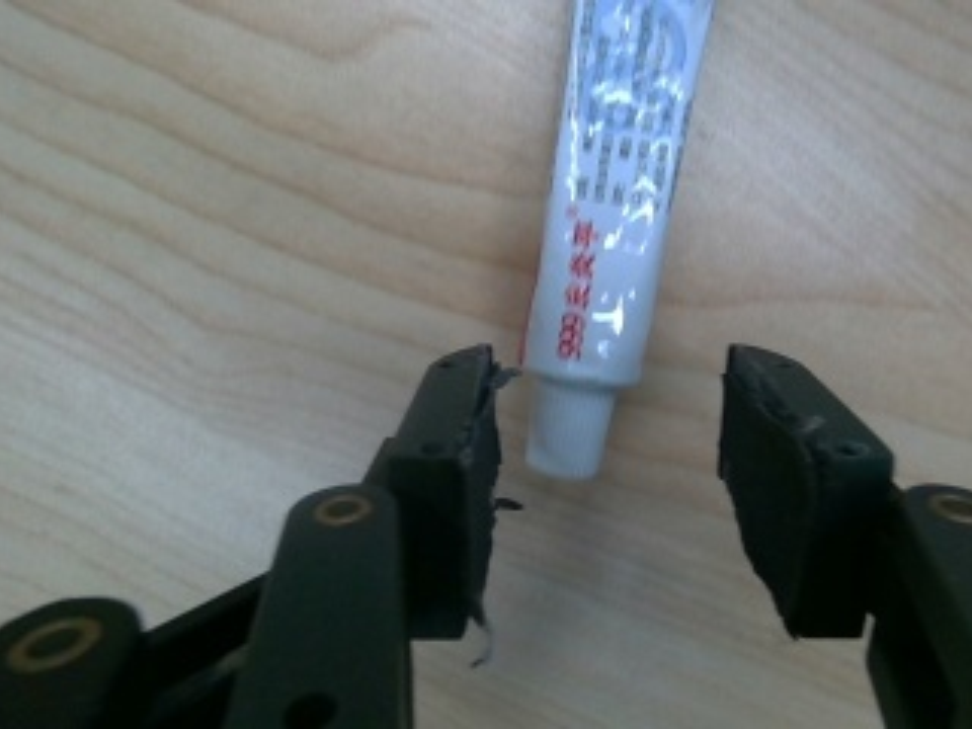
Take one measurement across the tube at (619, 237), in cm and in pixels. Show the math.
Physical span ≈ 2.0 cm
Edge pixels: (544, 227), (664, 243)
Span in pixels = √((664 − 544)² + (243 − 227)²) = 121 px
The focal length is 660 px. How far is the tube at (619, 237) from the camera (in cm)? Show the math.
Distance from the camera = focal length × physical span ÷ span in pixels = 660 × 2.0 ÷ 121 = 10.9 cm
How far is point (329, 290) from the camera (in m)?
0.124
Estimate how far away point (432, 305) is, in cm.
12.6
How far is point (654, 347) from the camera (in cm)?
13.0
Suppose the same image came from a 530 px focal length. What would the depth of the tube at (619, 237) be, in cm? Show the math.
Distance from the camera = focal length × physical span ÷ span in pixels = 530 × 2.0 ÷ 121 = 8.8 cm
